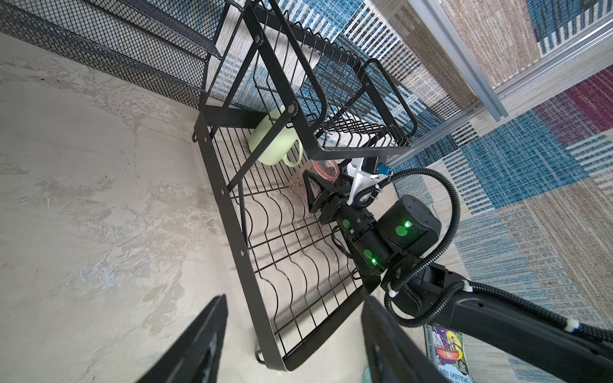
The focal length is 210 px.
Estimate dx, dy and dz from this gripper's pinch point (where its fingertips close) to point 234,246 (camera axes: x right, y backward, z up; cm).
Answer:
(-9.8, -24.1, -3.9)

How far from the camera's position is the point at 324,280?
0.447 metres

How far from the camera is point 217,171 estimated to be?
357 mm

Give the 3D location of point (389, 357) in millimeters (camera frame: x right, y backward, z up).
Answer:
(31, -70, -53)

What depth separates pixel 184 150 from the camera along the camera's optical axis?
0.397m

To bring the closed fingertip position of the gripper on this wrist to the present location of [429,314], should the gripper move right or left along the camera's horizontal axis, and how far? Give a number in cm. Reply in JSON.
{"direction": "right", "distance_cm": 18.4}

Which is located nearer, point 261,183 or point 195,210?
point 195,210

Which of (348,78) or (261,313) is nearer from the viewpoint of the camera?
(261,313)

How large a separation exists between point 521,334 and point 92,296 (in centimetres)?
51.2

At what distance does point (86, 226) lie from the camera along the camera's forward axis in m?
0.272

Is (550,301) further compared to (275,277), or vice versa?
(550,301)

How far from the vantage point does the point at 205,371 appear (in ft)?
0.256

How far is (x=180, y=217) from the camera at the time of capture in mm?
343

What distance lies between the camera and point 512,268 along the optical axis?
24.15 inches

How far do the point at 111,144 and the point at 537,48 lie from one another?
3.252 feet

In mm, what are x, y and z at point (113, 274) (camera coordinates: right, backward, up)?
(-228, -267, -104)

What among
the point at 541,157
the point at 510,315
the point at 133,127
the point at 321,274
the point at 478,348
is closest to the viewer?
the point at 510,315

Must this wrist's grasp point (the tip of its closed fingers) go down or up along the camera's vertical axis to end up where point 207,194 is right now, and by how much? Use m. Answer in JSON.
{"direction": "up", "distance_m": 0.037}

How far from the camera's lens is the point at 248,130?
0.497 meters

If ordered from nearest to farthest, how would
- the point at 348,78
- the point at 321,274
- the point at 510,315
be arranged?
the point at 510,315, the point at 321,274, the point at 348,78

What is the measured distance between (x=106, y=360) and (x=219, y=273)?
14.6cm

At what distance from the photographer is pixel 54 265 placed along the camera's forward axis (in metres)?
0.242

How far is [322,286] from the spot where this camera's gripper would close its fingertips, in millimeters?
375

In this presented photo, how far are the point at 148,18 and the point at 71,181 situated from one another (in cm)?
26.2

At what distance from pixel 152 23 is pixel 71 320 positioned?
40.5cm

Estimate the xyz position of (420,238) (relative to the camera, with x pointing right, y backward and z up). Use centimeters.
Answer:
(17.5, -30.2, -6.9)

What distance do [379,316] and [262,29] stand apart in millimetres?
277
